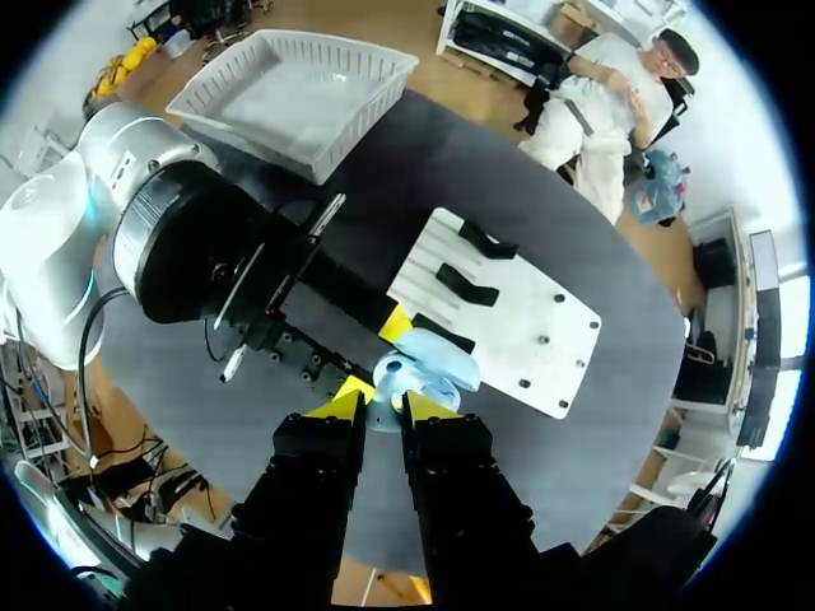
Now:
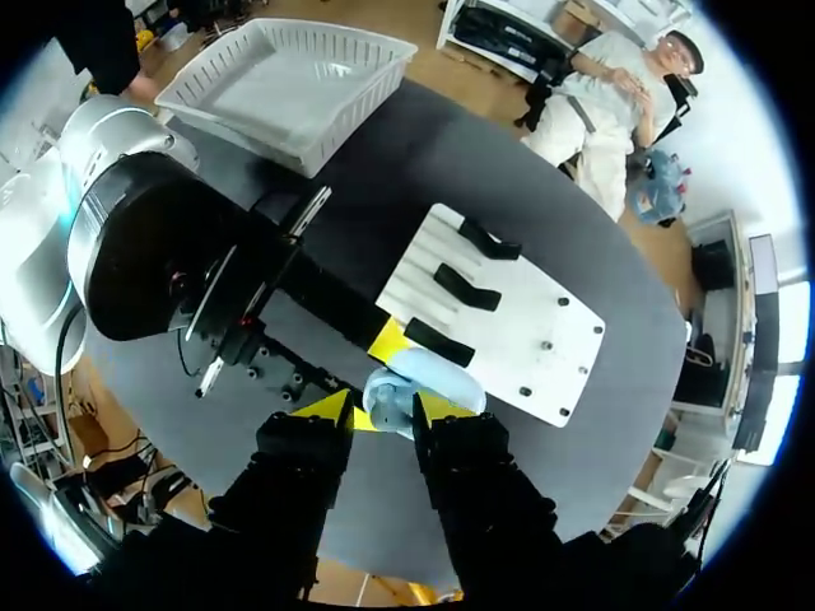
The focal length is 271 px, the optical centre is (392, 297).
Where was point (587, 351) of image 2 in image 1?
[584, 346]
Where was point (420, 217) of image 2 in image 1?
[423, 220]
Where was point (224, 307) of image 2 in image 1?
[251, 297]
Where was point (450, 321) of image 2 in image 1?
[451, 317]
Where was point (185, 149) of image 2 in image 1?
[208, 157]
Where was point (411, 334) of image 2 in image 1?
[418, 325]
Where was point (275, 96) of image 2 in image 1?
[283, 105]
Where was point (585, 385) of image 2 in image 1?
[582, 378]
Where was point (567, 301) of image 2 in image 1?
[563, 297]
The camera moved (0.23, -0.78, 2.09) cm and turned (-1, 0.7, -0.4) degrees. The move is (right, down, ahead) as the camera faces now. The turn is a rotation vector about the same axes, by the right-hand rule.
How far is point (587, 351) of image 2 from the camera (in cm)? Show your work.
Match in image 1: (584, 346)
Lens distortion: too large to triangulate
Estimated depth ≈ 29.2 cm
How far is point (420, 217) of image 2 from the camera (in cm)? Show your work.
Match in image 1: (423, 220)
Lens distortion: small
Corrected for the turn = (423, 220) rotated by (1, -0.7, 0.4) degrees = (420, 215)
Disparity in y = 215 - 217 = -2 px, too small to triangulate
Estimated depth ≈ 29.5 cm
